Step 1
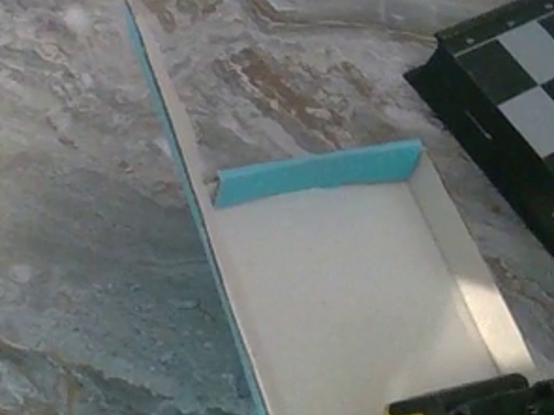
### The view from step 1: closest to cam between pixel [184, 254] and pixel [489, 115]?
pixel [184, 254]

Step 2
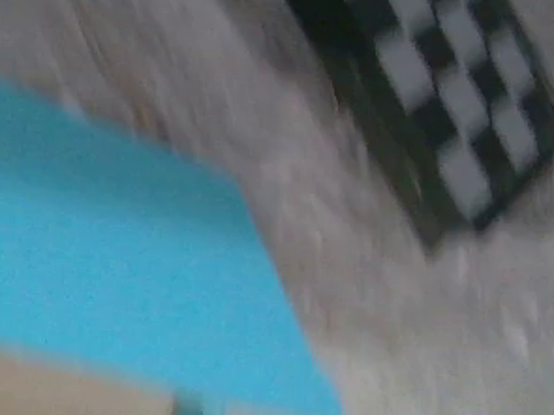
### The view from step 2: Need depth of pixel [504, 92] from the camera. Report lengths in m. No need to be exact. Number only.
0.54

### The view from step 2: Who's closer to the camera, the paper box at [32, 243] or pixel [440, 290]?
paper box at [32, 243]

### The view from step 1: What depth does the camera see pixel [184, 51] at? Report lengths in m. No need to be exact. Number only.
0.45

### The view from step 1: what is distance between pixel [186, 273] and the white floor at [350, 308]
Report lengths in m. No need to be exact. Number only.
0.09

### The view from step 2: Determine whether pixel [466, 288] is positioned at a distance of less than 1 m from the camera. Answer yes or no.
Yes

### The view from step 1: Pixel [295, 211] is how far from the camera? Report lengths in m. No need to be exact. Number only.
0.42

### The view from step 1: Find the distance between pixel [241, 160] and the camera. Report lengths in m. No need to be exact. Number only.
0.43

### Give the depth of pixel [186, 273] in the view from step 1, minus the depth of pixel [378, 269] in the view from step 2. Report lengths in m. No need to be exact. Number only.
-0.09

